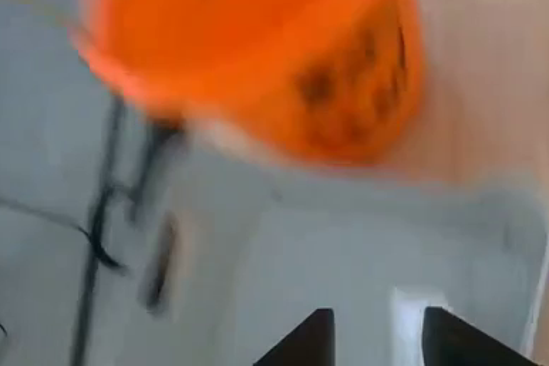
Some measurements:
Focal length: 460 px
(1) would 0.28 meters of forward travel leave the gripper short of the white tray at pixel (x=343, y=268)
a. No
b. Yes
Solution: a.
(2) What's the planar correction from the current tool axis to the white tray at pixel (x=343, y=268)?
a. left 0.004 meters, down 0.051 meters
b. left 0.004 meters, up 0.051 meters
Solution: a.
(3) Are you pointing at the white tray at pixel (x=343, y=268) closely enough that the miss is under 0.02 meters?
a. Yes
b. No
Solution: b.
